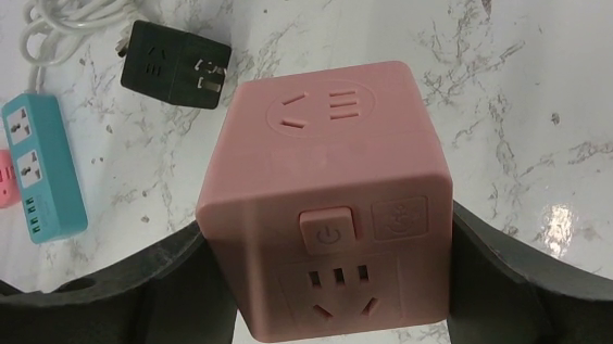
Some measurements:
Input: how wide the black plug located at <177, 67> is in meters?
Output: 0.057
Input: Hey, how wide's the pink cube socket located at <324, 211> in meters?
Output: 0.058
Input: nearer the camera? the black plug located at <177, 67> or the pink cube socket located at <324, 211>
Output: pink cube socket
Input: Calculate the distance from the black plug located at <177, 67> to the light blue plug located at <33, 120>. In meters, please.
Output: 0.228
